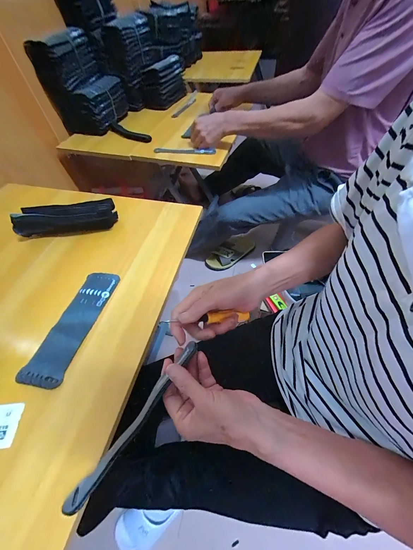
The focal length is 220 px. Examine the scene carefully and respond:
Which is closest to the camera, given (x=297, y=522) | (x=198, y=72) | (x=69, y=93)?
(x=297, y=522)

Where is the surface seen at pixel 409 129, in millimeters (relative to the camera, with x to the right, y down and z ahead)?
(183, -131, 195)

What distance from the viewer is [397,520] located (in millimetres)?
188

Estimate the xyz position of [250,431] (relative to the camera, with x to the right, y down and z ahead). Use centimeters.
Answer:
(4.2, 15.0, 20.8)

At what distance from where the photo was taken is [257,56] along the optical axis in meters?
1.633

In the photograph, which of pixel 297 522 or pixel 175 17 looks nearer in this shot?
pixel 297 522

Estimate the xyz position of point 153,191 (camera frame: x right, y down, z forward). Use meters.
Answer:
(-0.283, -0.442, 1.151)

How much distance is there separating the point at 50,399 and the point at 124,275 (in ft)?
0.710

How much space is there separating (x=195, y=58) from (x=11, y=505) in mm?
1856

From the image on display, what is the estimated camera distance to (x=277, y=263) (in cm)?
30.3

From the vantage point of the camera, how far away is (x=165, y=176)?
110.5cm

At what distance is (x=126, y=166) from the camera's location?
0.878 meters

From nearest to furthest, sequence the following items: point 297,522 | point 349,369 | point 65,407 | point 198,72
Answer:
point 349,369, point 65,407, point 297,522, point 198,72

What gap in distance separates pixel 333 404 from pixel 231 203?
0.672 meters

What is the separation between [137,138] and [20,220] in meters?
0.498

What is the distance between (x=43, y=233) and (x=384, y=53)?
2.654 ft

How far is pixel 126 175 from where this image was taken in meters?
0.941

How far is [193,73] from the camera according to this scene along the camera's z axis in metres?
1.212

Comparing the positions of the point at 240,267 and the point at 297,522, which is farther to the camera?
the point at 240,267

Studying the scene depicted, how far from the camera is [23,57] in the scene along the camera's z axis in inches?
23.27

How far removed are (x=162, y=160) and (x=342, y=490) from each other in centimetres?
77.8

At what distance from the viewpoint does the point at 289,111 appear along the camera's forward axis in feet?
1.851

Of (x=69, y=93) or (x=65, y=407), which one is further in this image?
(x=69, y=93)
